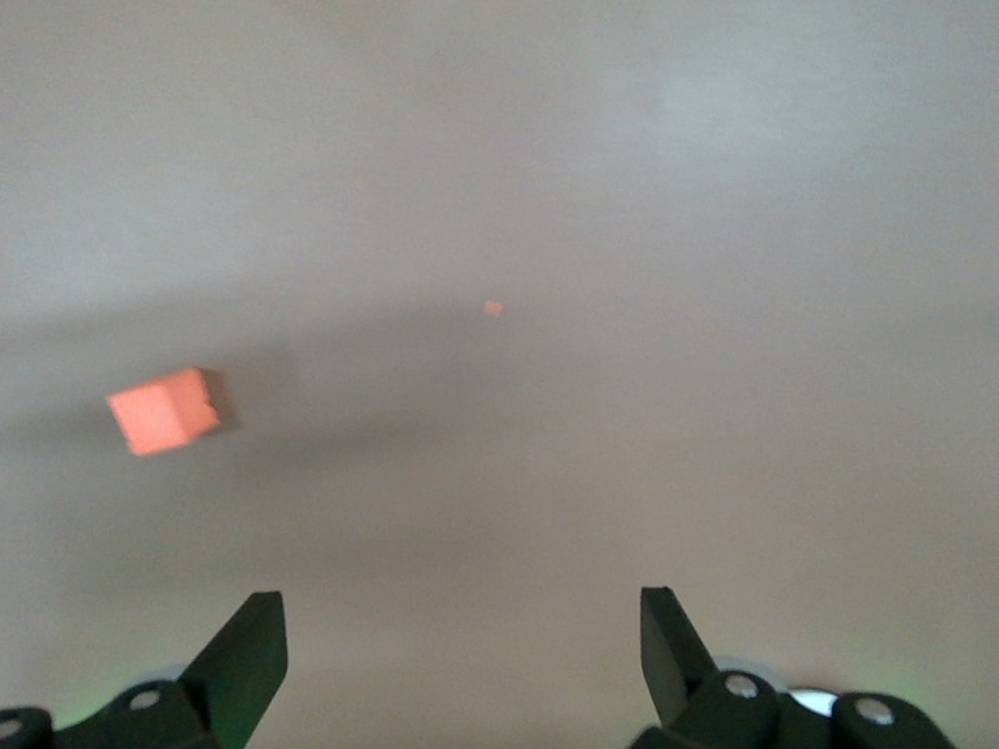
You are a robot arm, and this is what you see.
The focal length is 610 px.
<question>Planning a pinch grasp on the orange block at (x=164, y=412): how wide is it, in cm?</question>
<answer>About 9.2 cm across.</answer>
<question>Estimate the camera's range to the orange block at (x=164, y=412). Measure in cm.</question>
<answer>The orange block at (x=164, y=412) sits about 59.5 cm away.</answer>
